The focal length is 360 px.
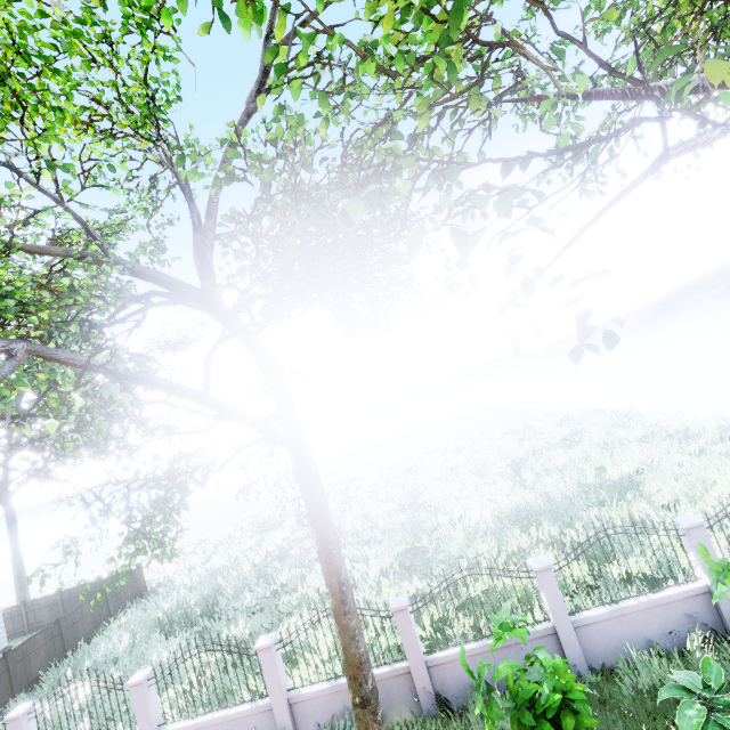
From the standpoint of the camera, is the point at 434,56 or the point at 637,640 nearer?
the point at 434,56

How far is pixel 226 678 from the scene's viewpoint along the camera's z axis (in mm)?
11391

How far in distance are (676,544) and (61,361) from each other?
1488cm

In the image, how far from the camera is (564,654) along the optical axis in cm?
791

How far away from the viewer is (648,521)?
456 inches

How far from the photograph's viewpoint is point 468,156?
3799 millimetres

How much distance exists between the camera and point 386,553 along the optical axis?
52.8 ft

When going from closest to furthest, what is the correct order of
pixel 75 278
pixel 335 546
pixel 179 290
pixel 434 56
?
pixel 434 56, pixel 75 278, pixel 335 546, pixel 179 290

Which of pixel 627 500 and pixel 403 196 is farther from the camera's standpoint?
pixel 627 500

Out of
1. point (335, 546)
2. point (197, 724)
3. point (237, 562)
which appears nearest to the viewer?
point (335, 546)

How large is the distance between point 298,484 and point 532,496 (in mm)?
13588

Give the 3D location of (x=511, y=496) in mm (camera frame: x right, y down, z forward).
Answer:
(7617, 6847, 18969)

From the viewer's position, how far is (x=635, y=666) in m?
7.22

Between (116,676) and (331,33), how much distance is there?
796 inches

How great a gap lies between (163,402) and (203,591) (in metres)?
17.3

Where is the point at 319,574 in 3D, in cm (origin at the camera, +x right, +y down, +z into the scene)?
(-212, 986, 1720)

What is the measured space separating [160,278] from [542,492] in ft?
58.1

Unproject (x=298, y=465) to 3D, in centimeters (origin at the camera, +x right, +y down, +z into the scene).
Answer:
(-143, 216, 782)

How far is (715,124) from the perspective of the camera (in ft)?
9.11

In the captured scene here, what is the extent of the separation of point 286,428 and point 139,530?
3547 millimetres

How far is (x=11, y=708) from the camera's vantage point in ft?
45.2

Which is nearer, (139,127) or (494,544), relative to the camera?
(139,127)

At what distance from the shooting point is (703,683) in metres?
6.38
